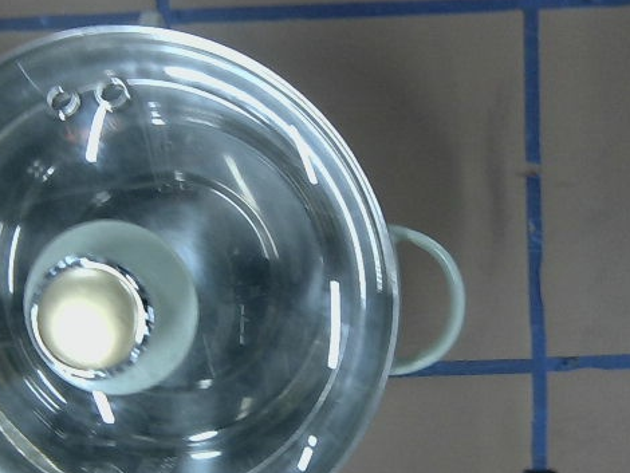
What depth does the camera see point [63, 347] at? Tell me briefly. Answer: The distance between the lens and point [63, 347] is 21.6 cm.
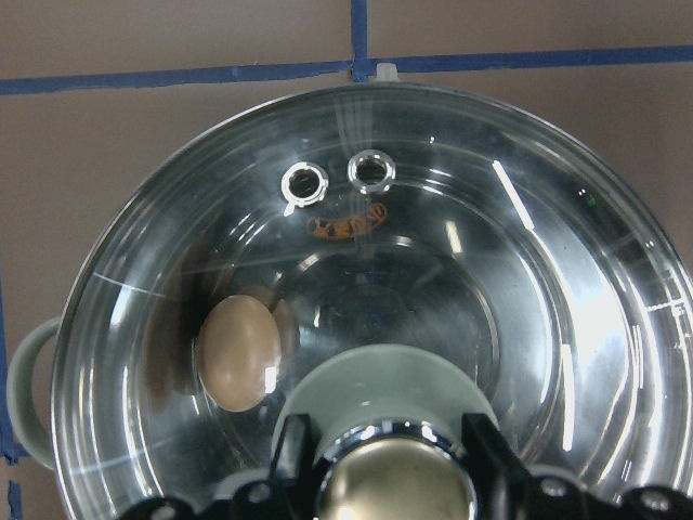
What depth does the camera see point [585, 223] at? Tell me briefly. Answer: The distance between the lens and point [585, 223] is 20.2 cm.
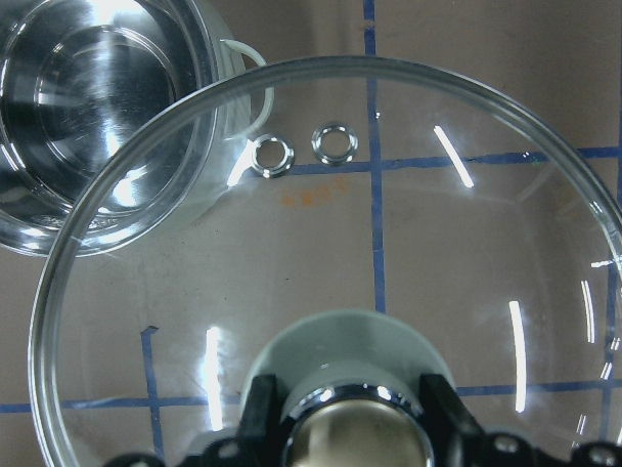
What depth does the camera see point [296, 330] at? Tell me briefly. Answer: The distance between the lens and point [296, 330] is 14.8 cm.
